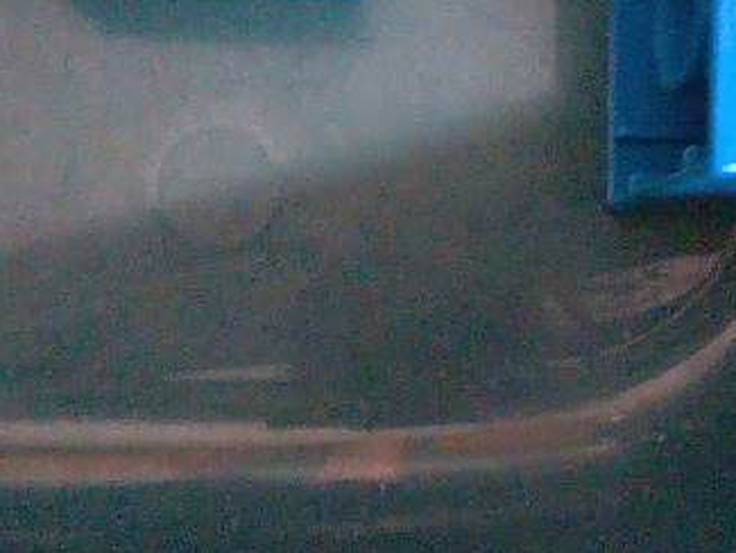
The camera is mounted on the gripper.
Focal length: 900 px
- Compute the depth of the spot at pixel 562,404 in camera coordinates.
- 9.2 centimetres
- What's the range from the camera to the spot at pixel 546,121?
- 9.3 centimetres
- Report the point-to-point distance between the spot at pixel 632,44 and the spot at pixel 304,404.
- 4.8 centimetres
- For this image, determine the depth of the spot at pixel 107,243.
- 9.4 centimetres
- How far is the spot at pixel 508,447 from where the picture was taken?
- 9.2 centimetres
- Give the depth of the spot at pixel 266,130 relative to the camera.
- 9.4 centimetres
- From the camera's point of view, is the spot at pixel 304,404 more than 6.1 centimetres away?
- yes
